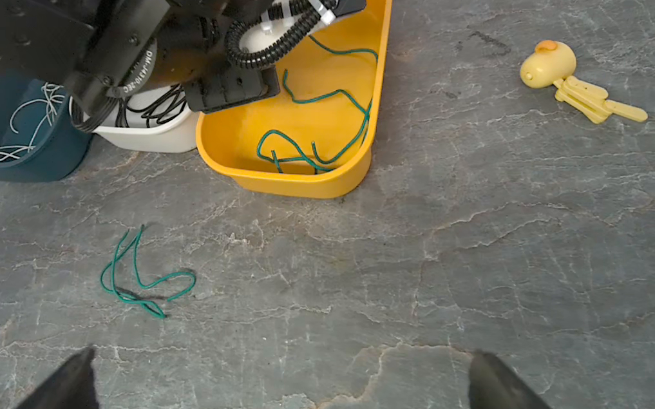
Depth reading at the surface at (268, 205)? [cm] Number only.
41.7

Compute the depth of the surface at (597, 277) in camera coordinates. [cm] Number only.
34.7

What distance separates the surface at (284, 405) from the surface at (406, 149)? [cm] Number only.
22.4

So how far away from us is the surface at (496, 243) in this picture? [cm] Number only.
36.7

How much further from the camera does the surface at (406, 149) appear to be than the surface at (561, 337)? [cm] Number only.
7.0

Tell me the distance between the camera and the surface at (505, 81). [cm] Number only.
41.4

Distance of the surface at (284, 405) from the lens? [cm] Number only.
35.6

